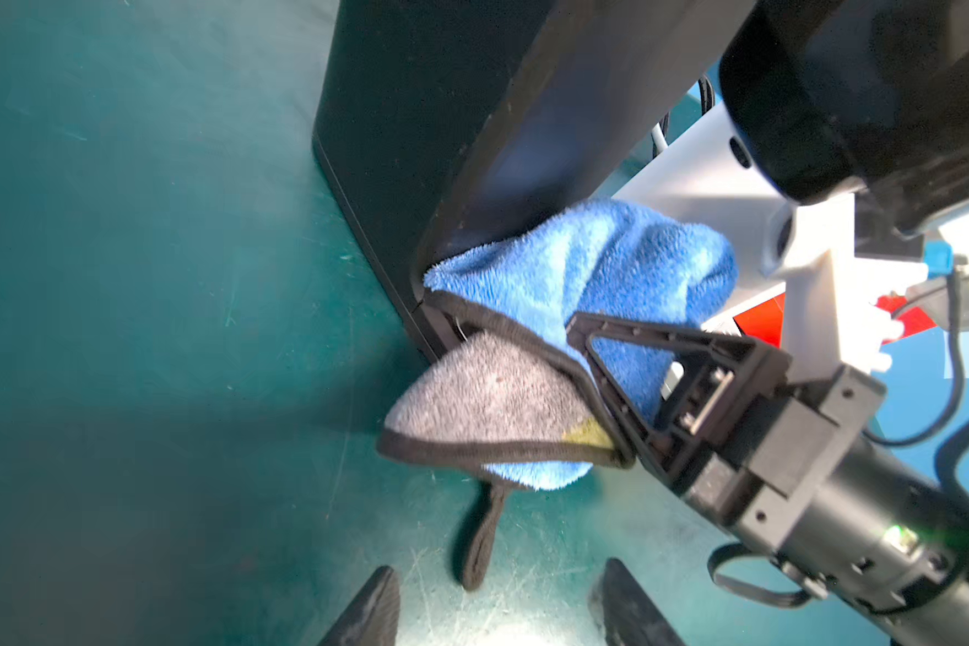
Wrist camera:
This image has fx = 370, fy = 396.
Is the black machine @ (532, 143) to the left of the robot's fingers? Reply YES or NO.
NO
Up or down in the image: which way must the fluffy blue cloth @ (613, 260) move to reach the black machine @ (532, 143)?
up
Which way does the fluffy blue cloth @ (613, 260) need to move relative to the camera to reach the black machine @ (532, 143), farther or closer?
closer
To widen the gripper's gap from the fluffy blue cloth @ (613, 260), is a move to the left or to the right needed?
left
